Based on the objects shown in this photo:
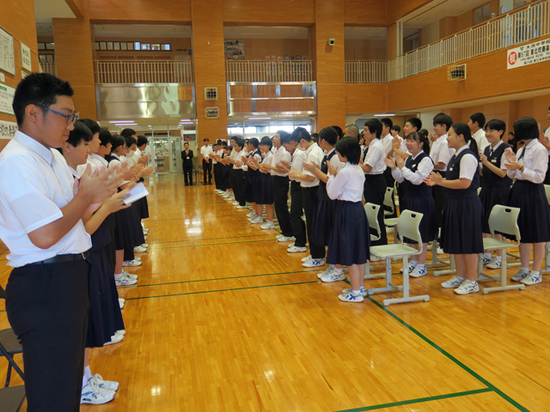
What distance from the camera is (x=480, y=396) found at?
2.48 metres

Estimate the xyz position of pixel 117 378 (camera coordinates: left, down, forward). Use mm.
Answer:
(1085, 1191, 2865)

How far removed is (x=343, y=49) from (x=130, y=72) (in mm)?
8792

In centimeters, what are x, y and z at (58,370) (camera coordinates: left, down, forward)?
(86, 65, 165)

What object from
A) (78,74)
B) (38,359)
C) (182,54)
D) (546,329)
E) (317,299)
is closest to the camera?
(38,359)

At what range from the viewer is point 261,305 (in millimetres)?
4137

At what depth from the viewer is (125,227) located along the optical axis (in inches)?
184

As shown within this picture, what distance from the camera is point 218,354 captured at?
3141 millimetres

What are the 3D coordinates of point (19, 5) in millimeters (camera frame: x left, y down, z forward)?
(4366, -3427, 7113)

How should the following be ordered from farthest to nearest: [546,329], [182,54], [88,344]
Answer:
1. [182,54]
2. [546,329]
3. [88,344]

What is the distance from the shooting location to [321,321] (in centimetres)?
367

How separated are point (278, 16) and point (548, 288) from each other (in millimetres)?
15456

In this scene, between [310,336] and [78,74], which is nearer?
[310,336]

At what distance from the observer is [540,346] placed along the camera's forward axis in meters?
3.07

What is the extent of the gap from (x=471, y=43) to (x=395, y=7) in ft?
16.7

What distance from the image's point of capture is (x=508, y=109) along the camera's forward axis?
14375 mm

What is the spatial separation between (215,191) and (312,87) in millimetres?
6819

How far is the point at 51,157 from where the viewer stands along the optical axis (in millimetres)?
1724

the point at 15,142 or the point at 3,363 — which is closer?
the point at 15,142

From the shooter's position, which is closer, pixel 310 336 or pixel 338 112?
pixel 310 336

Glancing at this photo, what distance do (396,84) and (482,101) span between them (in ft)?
13.7

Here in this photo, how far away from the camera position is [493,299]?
4027 mm

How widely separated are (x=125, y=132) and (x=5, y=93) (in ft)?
6.56
